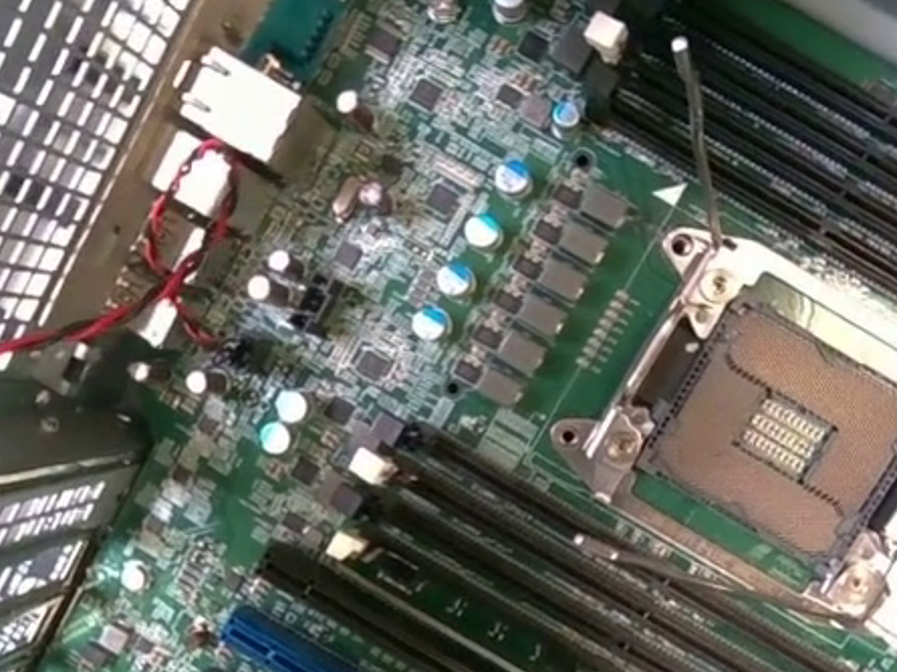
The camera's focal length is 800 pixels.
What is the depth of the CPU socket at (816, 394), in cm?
20.5
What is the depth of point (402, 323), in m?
0.208
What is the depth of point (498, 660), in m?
0.181
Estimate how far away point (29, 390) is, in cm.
18.6
